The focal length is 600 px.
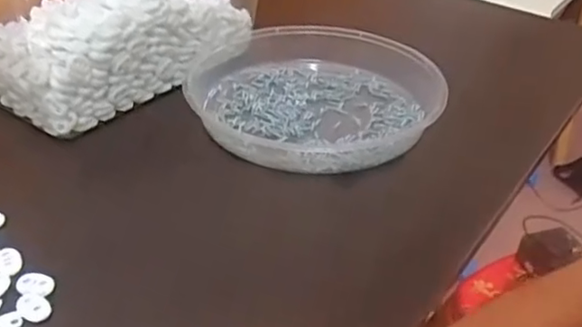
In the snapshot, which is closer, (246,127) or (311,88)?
(246,127)

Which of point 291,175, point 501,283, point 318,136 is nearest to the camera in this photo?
point 291,175

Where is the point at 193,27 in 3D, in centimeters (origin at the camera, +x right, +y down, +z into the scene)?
(-9.4, -13.1, 57.6)

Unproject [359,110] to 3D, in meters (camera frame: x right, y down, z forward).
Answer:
(0.066, -0.051, 0.577)

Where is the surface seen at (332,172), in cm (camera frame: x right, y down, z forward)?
(3.4, 0.7, 48.7)

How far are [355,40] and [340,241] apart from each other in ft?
0.850

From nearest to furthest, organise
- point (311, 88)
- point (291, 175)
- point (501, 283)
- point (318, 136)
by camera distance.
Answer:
point (291, 175), point (318, 136), point (311, 88), point (501, 283)

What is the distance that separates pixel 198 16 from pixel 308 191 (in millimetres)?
216

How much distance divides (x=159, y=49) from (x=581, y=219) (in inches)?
59.38

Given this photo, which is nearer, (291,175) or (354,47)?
(291,175)

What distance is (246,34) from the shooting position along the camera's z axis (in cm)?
64.0

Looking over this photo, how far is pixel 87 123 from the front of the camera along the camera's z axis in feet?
1.732

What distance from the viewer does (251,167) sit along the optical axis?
0.491 m

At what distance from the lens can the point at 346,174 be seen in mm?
488

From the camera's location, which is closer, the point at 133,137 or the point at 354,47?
the point at 133,137

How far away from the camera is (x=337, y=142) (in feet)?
1.719

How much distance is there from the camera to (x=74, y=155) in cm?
51.0

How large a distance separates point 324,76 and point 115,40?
0.219 metres

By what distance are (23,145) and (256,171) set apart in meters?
0.206

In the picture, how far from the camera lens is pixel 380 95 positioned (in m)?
0.597

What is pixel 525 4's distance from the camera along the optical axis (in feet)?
4.241

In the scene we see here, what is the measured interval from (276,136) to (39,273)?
232 millimetres

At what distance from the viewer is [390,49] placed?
62.4cm
